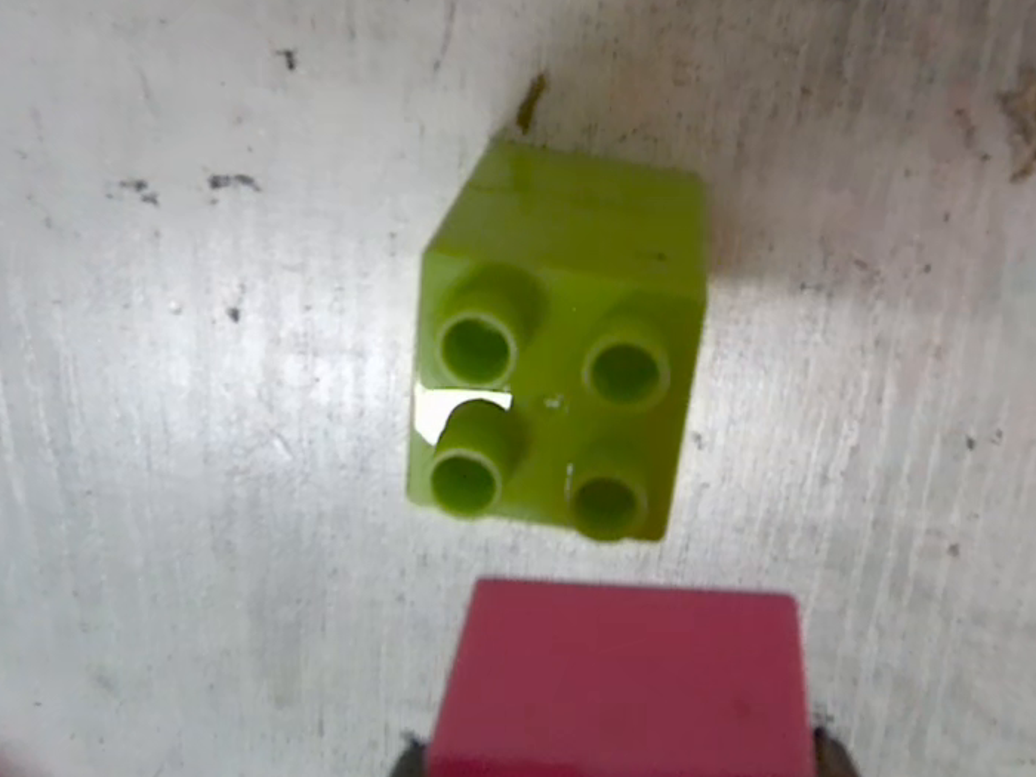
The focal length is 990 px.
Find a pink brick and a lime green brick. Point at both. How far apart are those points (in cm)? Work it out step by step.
Pink brick: pixel (625, 681), depth ≈ 9.2 cm
Lime green brick: pixel (566, 330), depth ≈ 11.3 cm
Difference in the image plane ≈ 3.0 cm
Depth difference = 11.3 − 9.2 = 2.1 cm
Straight-line distance = √(difference in the image plane² + depth difference²) = √(3.0² + 2.1²) = 3.7 cm
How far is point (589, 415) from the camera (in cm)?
11.6
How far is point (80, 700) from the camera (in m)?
0.183
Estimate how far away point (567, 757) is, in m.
0.085
